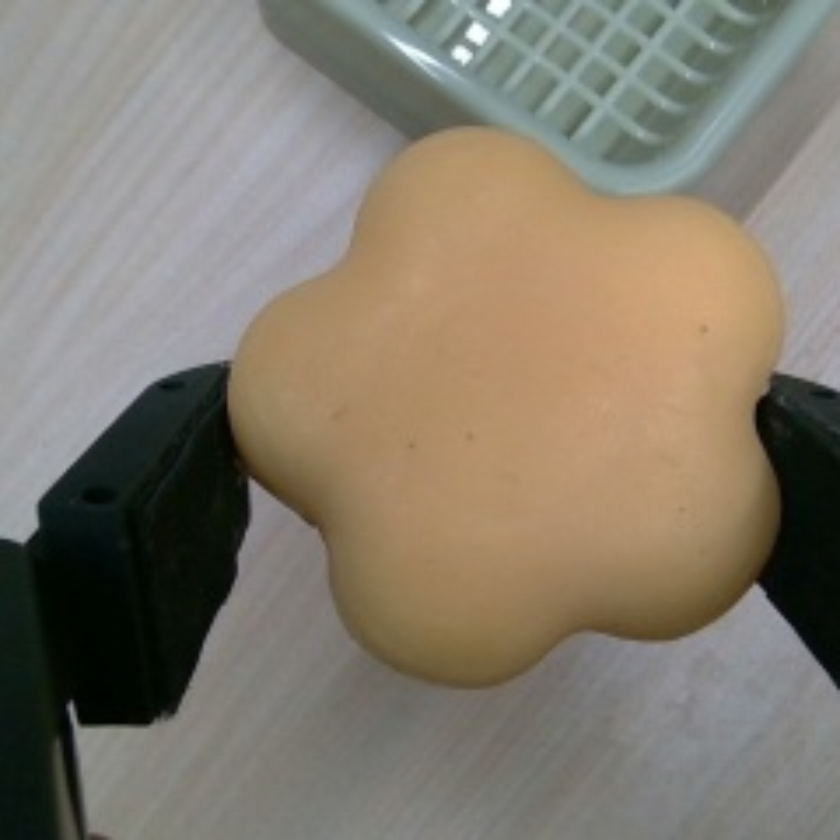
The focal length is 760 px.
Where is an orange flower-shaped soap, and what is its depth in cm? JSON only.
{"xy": [495, 386], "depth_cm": 8.1}
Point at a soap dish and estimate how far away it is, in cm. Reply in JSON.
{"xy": [631, 78], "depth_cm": 17.1}
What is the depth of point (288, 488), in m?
0.084
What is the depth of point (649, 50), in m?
0.172
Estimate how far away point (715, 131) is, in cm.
14.9
